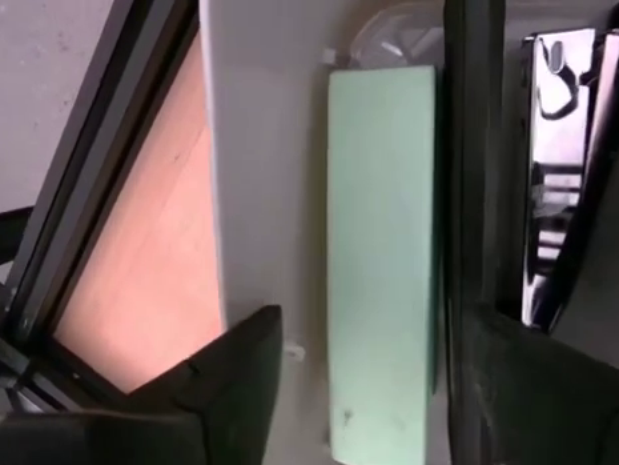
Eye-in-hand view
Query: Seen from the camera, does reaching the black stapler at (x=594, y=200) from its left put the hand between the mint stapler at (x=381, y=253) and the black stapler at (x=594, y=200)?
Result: yes
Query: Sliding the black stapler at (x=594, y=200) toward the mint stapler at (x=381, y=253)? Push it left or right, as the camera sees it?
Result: left
